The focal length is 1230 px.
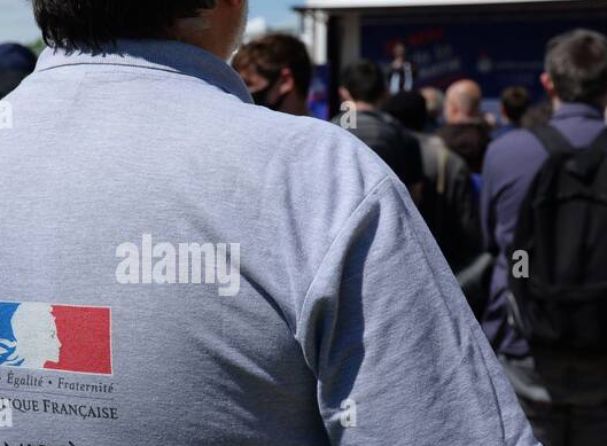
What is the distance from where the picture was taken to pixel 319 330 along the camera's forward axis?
4.57 ft

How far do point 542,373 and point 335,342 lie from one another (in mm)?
3292

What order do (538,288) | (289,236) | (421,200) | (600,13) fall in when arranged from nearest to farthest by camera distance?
1. (289,236)
2. (538,288)
3. (421,200)
4. (600,13)

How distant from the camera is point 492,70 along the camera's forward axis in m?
16.5

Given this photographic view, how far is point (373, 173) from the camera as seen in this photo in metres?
1.41

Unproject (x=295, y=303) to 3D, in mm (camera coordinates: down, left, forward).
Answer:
(90, 9, 1385)

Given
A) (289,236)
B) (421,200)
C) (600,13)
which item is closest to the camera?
(289,236)

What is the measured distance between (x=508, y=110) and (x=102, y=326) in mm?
7774

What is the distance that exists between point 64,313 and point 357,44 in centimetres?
1517

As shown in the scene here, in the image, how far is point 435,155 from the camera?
5445 millimetres

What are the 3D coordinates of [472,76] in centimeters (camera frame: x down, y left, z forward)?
(-189, -217, 1650)

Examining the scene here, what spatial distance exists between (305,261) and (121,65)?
14.5 inches

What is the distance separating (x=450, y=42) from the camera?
1657 cm

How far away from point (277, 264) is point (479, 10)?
49.3 ft

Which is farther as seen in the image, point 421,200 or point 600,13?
point 600,13

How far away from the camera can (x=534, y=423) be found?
460cm

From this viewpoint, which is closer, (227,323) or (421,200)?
(227,323)

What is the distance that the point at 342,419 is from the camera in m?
1.41

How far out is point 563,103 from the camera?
4688 mm

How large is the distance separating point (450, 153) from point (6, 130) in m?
4.11

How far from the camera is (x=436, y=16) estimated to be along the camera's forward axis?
1639cm

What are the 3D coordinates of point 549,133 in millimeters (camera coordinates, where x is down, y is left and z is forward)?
(-318, -880, 4597)

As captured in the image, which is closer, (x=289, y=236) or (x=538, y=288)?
(x=289, y=236)
